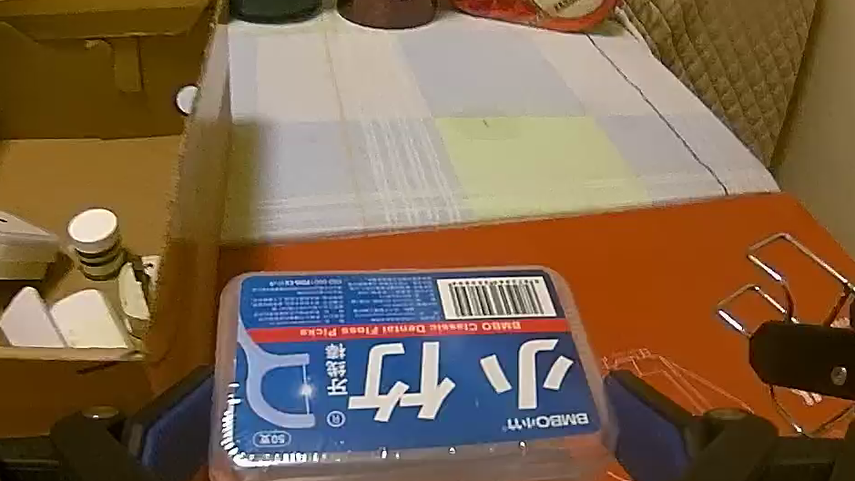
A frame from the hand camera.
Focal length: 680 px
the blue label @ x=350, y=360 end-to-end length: 0.072 m
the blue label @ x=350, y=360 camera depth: 0.135 m
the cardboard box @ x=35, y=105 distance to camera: 0.474 m
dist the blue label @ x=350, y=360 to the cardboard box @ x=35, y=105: 0.459 m
